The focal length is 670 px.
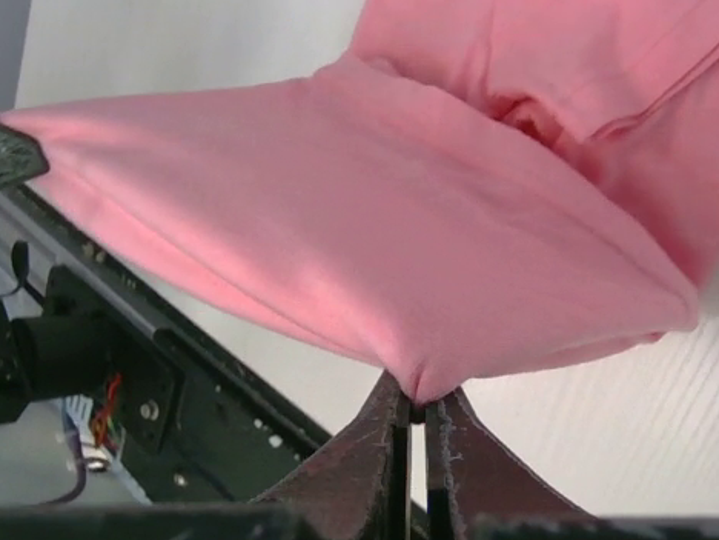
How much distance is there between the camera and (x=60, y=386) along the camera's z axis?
505 mm

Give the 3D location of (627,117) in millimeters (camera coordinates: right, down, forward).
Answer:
(107, -61, 256)

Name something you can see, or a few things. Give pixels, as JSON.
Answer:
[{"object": "cloth", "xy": [403, 240]}]

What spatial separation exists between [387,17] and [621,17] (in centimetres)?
12.7

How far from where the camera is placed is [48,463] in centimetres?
62.0

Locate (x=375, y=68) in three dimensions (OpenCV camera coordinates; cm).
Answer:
(0.9, -9.5, 31.7)

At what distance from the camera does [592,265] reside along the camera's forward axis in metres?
0.218

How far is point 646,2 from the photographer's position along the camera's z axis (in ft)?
0.849

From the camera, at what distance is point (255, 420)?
16.97 inches

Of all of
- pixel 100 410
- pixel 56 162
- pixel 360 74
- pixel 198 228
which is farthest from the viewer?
pixel 100 410

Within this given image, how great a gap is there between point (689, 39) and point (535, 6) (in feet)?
0.240

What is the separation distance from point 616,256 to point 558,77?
9.2cm

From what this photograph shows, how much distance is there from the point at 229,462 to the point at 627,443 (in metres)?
0.271

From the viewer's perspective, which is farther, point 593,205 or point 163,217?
point 593,205

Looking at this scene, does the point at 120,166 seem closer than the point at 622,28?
Yes

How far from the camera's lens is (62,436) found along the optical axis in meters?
0.598

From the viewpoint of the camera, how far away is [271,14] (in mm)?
417

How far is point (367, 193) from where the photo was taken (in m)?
0.217
